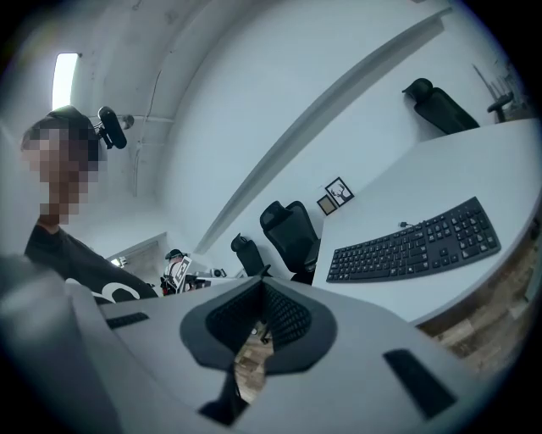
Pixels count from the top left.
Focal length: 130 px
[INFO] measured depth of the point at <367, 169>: 77.4 cm
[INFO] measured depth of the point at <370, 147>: 71.7 cm
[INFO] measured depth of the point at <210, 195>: 135.1 cm
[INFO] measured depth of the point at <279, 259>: 134.9 cm
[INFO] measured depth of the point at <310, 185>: 100.7 cm
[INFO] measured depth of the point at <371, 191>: 67.3 cm
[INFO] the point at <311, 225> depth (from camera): 95.1 cm
